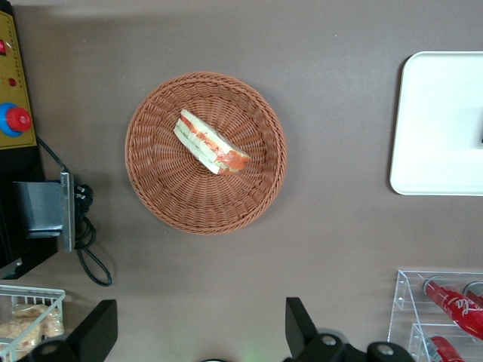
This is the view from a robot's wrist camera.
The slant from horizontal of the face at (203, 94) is 50°.
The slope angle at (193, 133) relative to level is 41°.
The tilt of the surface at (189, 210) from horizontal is 42°.
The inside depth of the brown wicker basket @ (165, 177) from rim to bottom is 1.9 inches.
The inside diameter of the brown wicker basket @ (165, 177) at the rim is 10.7 inches.
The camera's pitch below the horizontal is 79°.
